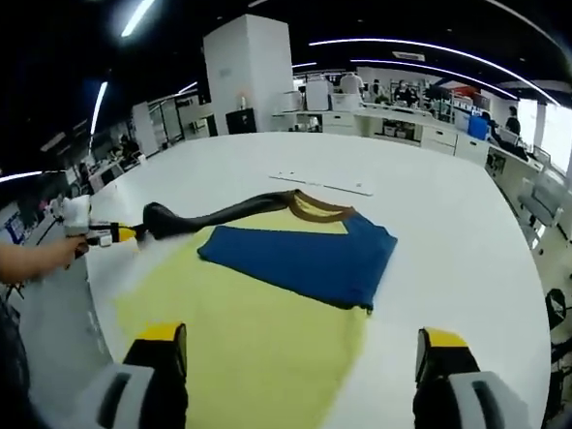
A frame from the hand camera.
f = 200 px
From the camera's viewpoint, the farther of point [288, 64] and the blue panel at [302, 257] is point [288, 64].
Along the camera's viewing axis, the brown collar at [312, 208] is 41.2 cm out.
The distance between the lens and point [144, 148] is 454.9 cm.
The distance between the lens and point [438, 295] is 20.6 cm.
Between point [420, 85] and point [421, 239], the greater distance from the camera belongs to point [420, 85].
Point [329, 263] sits 28.2 cm from the camera.
